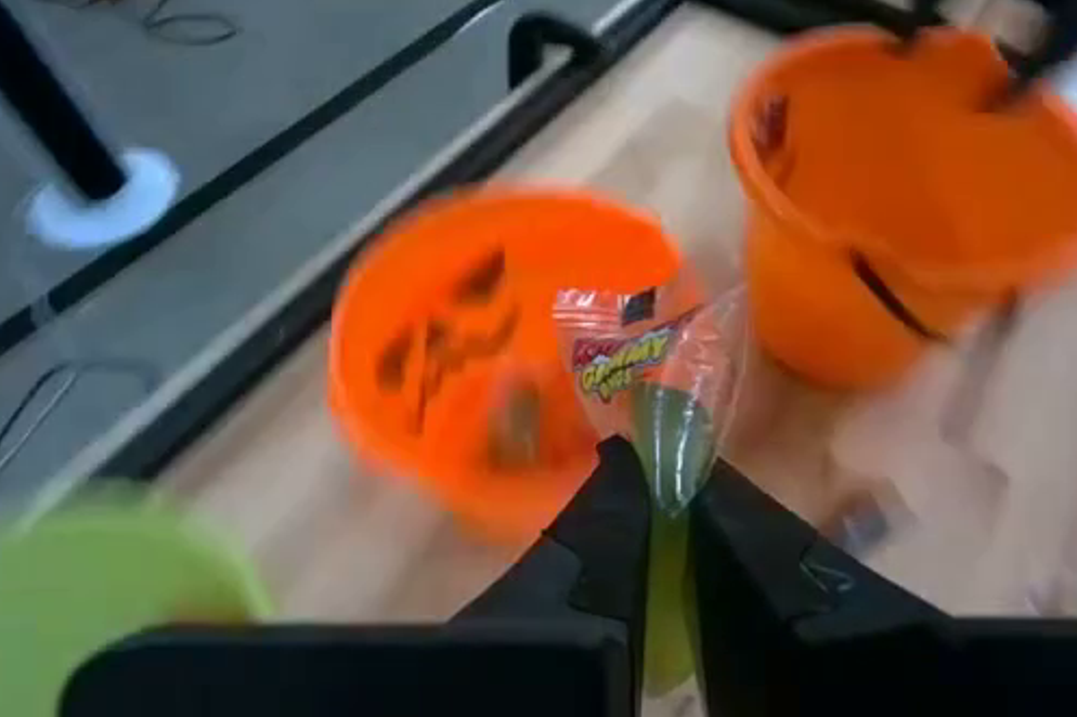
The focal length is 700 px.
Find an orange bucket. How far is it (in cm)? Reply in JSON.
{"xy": [935, 202], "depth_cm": 39.4}
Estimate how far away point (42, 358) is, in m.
1.418
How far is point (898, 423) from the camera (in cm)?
38.4
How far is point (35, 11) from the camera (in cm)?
205.8
